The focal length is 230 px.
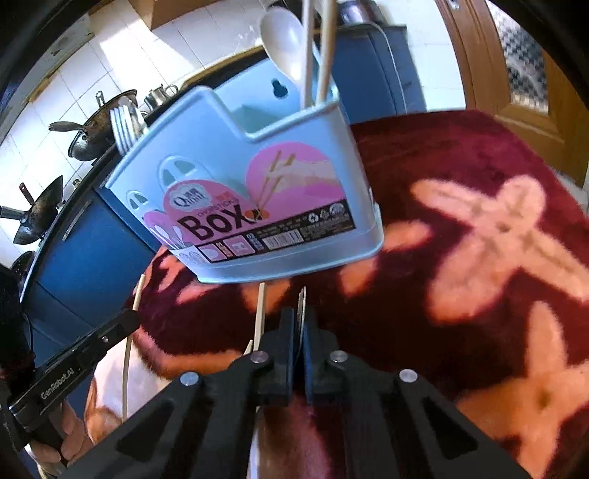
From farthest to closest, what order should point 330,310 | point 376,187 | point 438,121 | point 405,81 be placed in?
point 405,81 > point 438,121 > point 376,187 > point 330,310

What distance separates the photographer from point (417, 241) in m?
0.138

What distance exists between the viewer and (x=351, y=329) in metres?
0.117

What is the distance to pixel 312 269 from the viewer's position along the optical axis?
0.537 feet

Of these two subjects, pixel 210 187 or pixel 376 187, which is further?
pixel 376 187

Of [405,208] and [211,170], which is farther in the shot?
[405,208]

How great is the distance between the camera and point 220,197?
0.123 m

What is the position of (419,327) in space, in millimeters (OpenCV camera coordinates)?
(64, 37, 100)

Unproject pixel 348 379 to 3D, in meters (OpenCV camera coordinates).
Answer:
(0.018, 0.042, 0.067)

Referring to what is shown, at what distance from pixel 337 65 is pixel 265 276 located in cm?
90.2

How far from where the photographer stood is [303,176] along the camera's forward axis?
113 mm

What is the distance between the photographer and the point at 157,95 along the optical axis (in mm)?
635

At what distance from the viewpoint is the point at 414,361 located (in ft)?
0.295

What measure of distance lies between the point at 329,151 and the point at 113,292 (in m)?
0.746

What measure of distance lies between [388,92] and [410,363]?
1193 mm

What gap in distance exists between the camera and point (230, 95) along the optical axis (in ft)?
0.424

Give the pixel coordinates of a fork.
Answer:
(302, 306)

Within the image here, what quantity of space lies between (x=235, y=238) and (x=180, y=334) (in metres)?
0.106
